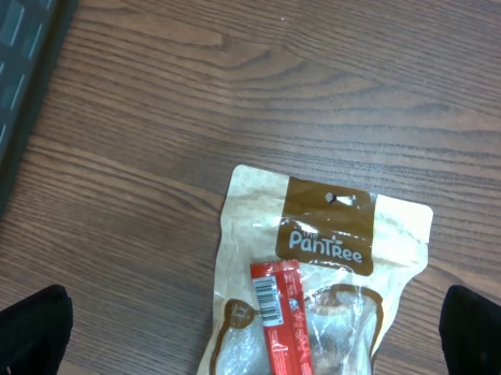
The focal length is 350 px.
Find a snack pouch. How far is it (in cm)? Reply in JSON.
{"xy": [324, 278], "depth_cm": 24.4}
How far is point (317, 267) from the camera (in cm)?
24.4
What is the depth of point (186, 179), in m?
0.275
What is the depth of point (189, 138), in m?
0.276
